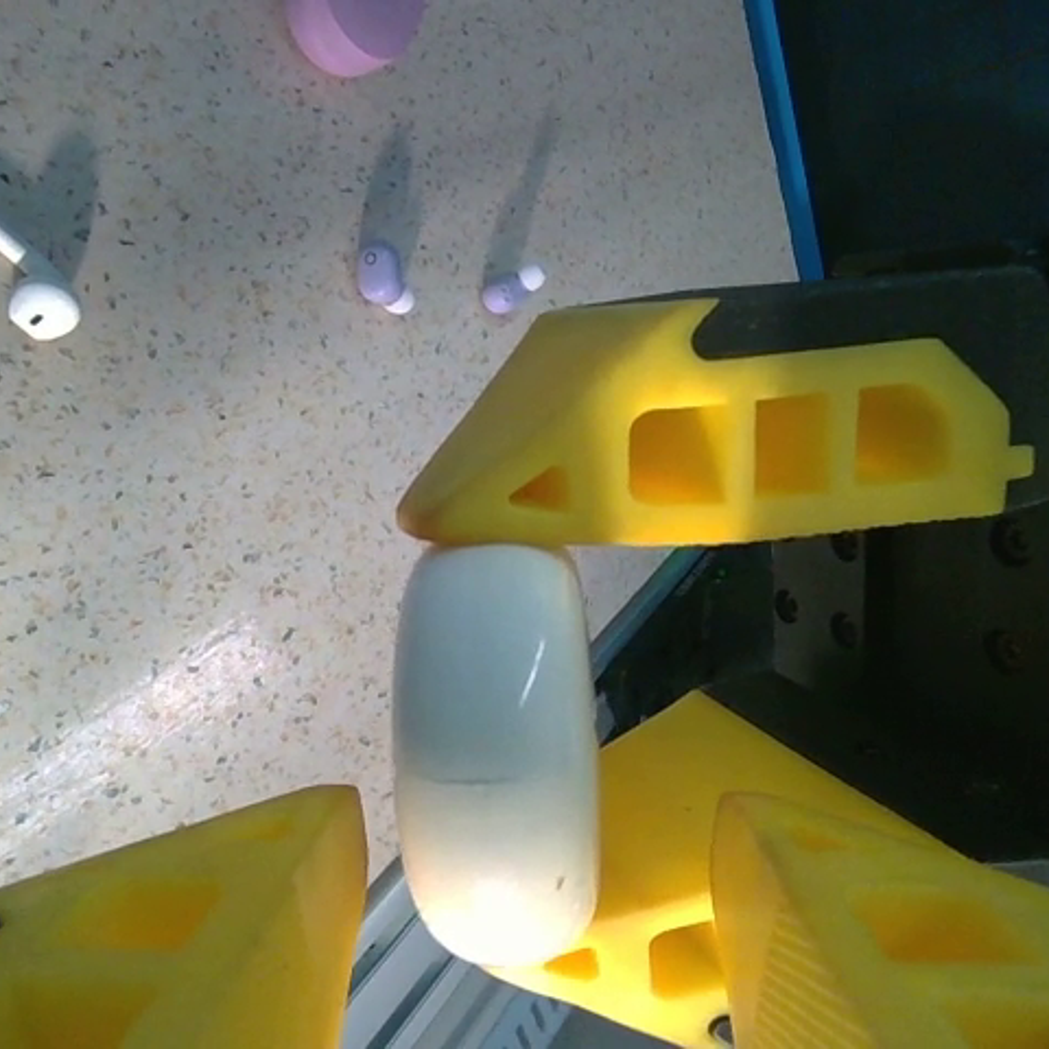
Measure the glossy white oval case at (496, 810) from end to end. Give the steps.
Actual size ≈ 4.2 cm
Opposite edges: (496, 545), (496, 964)
Size in the image = 964 - 545 = 419 px
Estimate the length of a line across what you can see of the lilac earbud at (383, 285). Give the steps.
Actual size ≈ 2.5 cm
Opposite edges: (367, 244), (394, 313)
Size in the image = √((394 - 367)² + (313 - 244)²) = 74 px
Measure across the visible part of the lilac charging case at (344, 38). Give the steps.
Actual size ≈ 3.8 cm
Opposite edges: (296, 38), (411, 38)
Size in the image = 411 - 296 = 115 px
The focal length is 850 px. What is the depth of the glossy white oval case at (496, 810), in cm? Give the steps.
Depth = focal length × actual size / size in the image = 850 × 4.2 / 419 = 8.5 cm
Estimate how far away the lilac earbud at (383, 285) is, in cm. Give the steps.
Depth = focal length × actual size / size in the image = 850 × 2.5 / 74 = 28.7 cm
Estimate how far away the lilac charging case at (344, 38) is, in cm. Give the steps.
Depth = focal length × actual size / size in the image = 850 × 3.8 / 115 = 28.1 cm
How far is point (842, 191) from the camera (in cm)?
63.2
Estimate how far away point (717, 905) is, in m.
0.09
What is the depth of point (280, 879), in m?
0.07
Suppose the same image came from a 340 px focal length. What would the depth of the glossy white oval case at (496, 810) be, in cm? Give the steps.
Depth = focal length × actual size / size in the image = 340 × 4.2 / 419 = 3.4 cm
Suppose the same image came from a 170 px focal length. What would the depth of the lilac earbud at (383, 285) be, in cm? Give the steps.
Depth = focal length × actual size / size in the image = 170 × 2.5 / 74 = 5.7 cm
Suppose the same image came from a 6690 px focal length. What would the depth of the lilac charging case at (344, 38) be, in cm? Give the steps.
Depth = focal length × actual size / size in the image = 6690 × 3.8 / 115 = 221.1 cm
